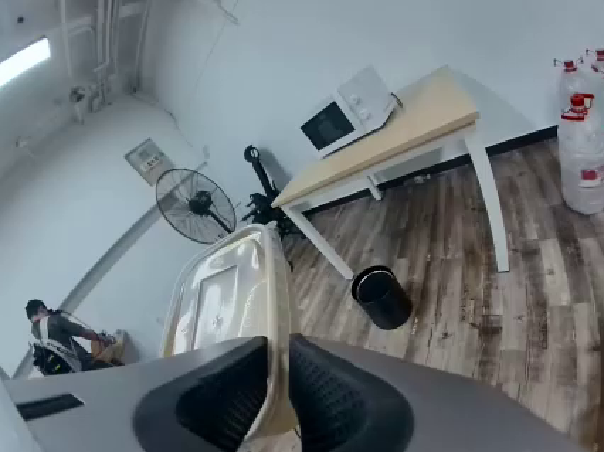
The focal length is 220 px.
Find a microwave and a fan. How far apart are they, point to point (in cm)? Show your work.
Microwave: at (359, 106), depth ≈ 85.1 cm
Fan: at (194, 204), depth ≈ 183.5 cm
Offset across the image ≈ 113.9 cm
Depth offset = 183.5 - 85.1 = 98.4 cm
Distance = √(offset across the image² + depth offset²) = √(113.9² + 98.4²) = 150.5 cm
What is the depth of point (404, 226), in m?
1.48
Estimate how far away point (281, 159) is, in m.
2.46
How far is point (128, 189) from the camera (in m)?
2.46
